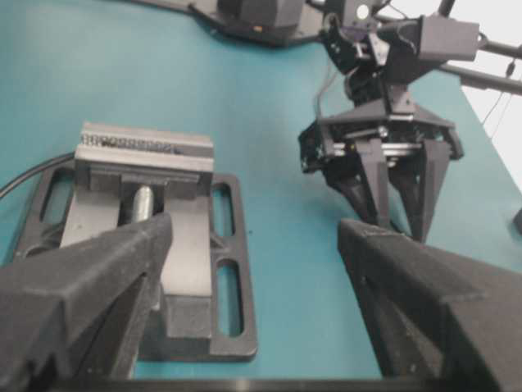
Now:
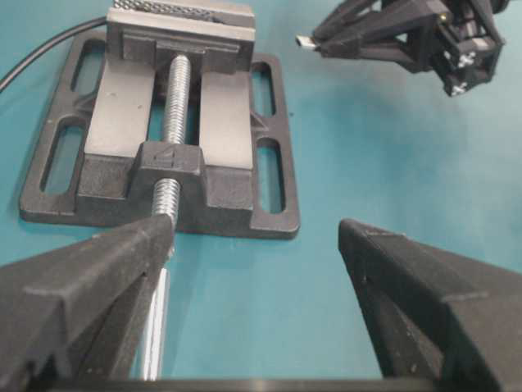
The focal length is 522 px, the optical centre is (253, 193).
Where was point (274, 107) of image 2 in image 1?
[234, 226]
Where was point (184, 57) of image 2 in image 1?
[148, 189]
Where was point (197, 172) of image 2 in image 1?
[157, 307]
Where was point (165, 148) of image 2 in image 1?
hidden
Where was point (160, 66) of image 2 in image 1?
[124, 196]
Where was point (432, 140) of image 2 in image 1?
hidden
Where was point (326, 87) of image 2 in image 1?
[282, 203]
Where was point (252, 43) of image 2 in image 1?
[211, 173]
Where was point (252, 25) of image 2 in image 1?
[212, 156]
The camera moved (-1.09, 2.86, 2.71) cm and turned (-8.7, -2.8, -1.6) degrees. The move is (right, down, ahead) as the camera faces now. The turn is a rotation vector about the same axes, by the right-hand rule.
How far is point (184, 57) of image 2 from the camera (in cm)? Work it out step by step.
Same point in image 1: (148, 189)
Lens distortion: small
Without the rotation = (148, 189) rotated by (8.7, 2.8, 1.6) degrees = (174, 107)
Parallax in y = 107 - 57 = 50 px
Pixels from centre = 107 - 193 = -86 px
Depth = (focal length · move down - pixels from centre · move ahead) / parallax = (522 · 2.86 - (-86) · 2.71) / 50 = (1492.92 - (-233.06)) / 50 = 1725.98 / 50 = 34.5 cm
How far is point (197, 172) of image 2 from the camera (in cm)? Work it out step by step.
Same point in image 1: (157, 307)
Lens distortion: small
Without the rotation = (157, 307) rotated by (8.7, 2.8, 1.6) degrees = (183, 223)
Parallax in y = 223 - 172 = 51 px
Pixels from centre = 223 - 193 = 30 px
Depth = (focal length · move down - pixels from centre · move ahead) / parallax = (522 · 2.86 - 30 · 2.71) / 51 = (1492.92 - 81.3) / 51 = 1411.62 / 51 = 27.7 cm
